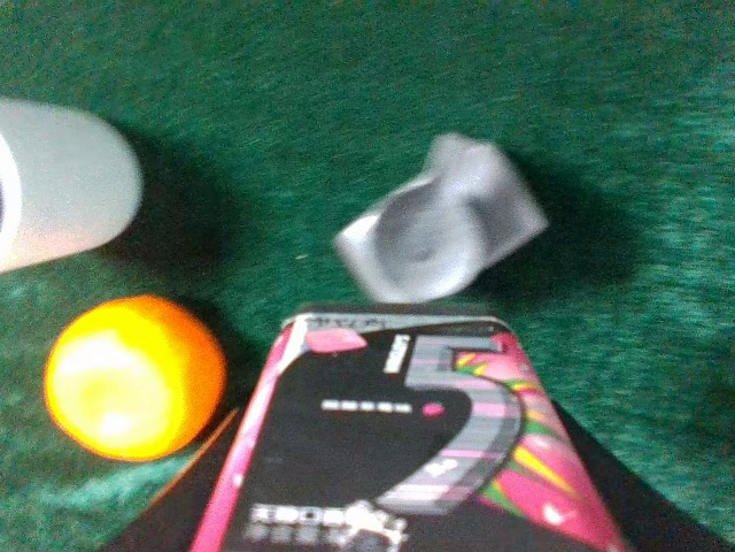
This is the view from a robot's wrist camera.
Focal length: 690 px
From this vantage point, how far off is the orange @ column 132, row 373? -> Along the camera's viewing axis, the orange @ column 132, row 373 is 30.2 centimeters out.
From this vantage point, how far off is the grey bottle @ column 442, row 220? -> Along the camera's viewing axis, the grey bottle @ column 442, row 220 is 23.1 centimeters out.
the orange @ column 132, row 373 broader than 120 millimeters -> no
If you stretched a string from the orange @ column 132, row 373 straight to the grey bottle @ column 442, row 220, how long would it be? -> The distance separating the orange @ column 132, row 373 and the grey bottle @ column 442, row 220 is roughly 15.7 centimeters.
